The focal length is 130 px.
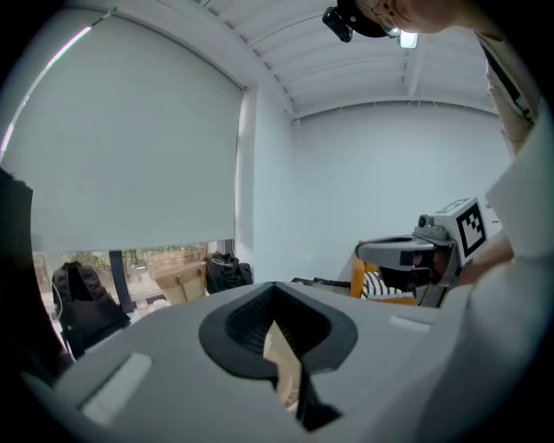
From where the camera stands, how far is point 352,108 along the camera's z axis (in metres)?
1.572

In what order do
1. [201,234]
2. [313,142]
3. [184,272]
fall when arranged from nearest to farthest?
[184,272], [201,234], [313,142]

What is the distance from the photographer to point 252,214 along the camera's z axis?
44.19 inches

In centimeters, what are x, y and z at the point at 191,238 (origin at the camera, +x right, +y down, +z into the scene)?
(-60.5, 14.1, 84.7)

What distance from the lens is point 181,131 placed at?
73.0 centimetres

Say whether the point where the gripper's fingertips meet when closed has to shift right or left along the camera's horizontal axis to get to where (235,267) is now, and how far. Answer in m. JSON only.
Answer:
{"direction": "left", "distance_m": 0.305}

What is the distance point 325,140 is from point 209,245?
7.139ft

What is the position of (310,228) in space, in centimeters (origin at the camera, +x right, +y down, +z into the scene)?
(52.8, 15.1, 194.5)

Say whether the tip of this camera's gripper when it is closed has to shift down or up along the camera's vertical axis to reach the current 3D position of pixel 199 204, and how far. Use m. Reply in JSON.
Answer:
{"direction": "up", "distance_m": 0.162}

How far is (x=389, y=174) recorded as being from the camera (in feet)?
4.606

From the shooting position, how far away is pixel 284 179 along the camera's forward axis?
1.635 metres

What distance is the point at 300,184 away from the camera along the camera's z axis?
2.019m

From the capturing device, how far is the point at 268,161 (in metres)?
1.334

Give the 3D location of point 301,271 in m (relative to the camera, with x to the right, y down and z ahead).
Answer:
(0.417, 0.839, 1.985)

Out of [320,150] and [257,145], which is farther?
[320,150]

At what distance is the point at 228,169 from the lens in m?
1.140

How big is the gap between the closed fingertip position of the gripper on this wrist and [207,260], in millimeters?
916

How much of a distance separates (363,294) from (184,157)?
72.05 inches

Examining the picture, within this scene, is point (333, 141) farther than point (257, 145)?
Yes

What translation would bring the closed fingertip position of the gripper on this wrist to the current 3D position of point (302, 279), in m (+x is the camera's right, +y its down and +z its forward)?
(0.418, 0.899, 1.827)

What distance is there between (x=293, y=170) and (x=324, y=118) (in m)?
1.102

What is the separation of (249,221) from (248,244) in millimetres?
209

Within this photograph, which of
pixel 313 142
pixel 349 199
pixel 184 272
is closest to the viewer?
pixel 184 272

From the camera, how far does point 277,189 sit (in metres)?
1.476

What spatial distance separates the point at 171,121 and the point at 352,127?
2.272 m

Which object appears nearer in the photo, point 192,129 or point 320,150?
point 192,129

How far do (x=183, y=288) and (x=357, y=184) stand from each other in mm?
2158
